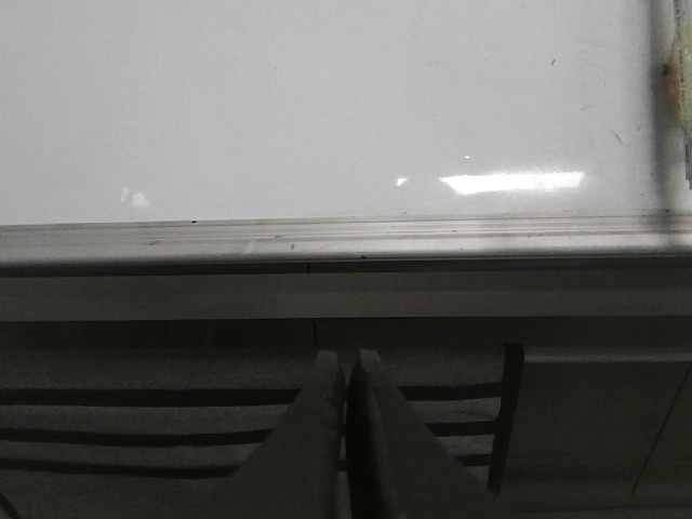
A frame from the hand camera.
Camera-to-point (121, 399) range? 37.7 cm.
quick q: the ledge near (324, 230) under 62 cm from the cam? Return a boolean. True
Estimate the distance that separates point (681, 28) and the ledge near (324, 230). 17.7 cm.
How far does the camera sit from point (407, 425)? 8.2 cm.
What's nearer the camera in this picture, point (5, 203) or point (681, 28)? Point (681, 28).
